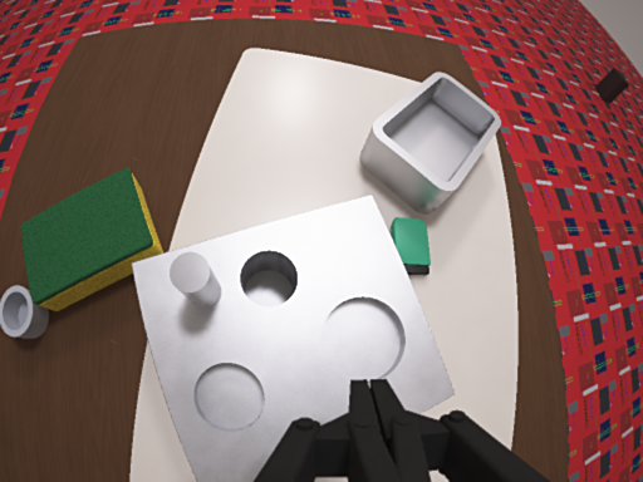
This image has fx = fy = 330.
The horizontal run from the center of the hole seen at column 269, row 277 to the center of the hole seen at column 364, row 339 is 6.6 cm.
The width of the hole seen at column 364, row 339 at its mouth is 5.1 cm.
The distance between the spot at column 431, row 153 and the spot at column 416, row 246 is 10.3 cm.
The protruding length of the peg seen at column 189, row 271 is 4.3 cm.
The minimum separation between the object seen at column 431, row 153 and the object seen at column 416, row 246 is 1.0 cm.
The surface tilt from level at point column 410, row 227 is 1°.
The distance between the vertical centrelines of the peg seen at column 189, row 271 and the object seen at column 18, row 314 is 16.8 cm.
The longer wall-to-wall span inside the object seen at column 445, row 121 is 12.5 cm.
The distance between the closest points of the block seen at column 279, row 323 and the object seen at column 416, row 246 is 1.8 cm.
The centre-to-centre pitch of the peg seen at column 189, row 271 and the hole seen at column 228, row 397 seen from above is 6.1 cm.
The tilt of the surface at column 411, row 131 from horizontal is 0°.
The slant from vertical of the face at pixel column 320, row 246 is 90°.
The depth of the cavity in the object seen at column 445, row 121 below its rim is 3.6 cm.
